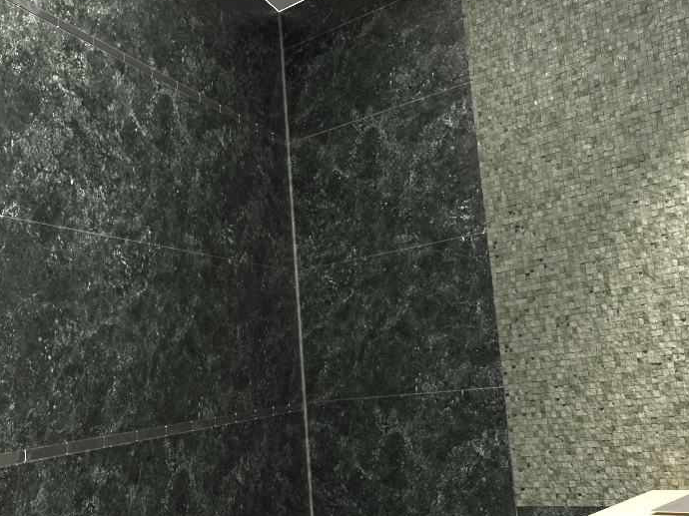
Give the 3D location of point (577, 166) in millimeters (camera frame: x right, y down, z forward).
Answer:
(767, -304, 2807)

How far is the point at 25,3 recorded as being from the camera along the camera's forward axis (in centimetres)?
240

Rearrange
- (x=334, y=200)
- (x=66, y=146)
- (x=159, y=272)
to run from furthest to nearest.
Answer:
(x=334, y=200) → (x=159, y=272) → (x=66, y=146)

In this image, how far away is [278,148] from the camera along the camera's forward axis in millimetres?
3802

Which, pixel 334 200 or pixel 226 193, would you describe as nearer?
pixel 226 193

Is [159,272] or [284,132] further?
[284,132]

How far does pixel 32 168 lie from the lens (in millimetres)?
2363

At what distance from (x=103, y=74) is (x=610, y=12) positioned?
1573 millimetres

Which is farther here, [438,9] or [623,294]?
[438,9]

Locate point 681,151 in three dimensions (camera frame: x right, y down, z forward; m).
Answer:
(1.02, -0.33, 2.53)

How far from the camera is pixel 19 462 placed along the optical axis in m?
2.22

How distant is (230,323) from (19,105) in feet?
3.78

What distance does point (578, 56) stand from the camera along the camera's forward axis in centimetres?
282

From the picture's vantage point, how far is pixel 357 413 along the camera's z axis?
11.6 feet

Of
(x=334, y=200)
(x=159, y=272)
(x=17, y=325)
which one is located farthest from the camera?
(x=334, y=200)

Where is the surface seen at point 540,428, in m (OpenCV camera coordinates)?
(0.65, 0.58, 2.89)

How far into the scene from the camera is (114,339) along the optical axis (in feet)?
8.53

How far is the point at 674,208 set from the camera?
8.36 feet

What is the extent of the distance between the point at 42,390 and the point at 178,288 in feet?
2.28

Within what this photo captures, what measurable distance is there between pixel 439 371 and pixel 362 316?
17.6 inches

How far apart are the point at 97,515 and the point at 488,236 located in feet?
4.89

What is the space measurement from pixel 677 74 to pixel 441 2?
1.06 meters

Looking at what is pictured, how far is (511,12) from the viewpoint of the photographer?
303 cm
